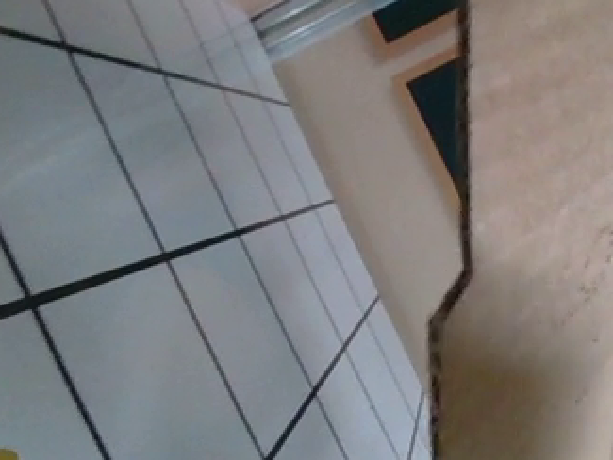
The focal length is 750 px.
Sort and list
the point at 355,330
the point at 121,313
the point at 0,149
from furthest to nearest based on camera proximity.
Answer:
the point at 355,330 > the point at 121,313 > the point at 0,149

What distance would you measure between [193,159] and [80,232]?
0.144m

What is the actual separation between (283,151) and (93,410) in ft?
1.297

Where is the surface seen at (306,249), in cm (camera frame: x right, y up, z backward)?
(0.1, -1.4, -54.7)

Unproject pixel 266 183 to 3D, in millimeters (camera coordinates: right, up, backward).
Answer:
(-26, 32, -522)

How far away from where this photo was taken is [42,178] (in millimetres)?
269

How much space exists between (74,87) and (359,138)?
1.478 ft

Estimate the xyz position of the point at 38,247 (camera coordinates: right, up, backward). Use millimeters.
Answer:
(-85, -6, -249)

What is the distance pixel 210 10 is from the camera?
58.6cm

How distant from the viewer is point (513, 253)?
0.212 feet

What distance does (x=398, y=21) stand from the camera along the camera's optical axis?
2.388ft

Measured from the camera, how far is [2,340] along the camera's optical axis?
0.707 ft

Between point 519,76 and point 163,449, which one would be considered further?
point 163,449

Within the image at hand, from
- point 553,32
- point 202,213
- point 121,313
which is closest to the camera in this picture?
point 553,32

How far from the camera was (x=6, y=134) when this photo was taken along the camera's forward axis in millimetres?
260

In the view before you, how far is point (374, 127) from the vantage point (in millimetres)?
741

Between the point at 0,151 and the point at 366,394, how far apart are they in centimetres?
33.4

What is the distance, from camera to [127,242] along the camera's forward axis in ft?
0.997

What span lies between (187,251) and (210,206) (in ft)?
0.193

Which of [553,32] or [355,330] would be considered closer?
[553,32]

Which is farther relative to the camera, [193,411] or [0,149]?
[193,411]

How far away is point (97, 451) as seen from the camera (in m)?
0.231

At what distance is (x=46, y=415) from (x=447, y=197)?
22.19 inches
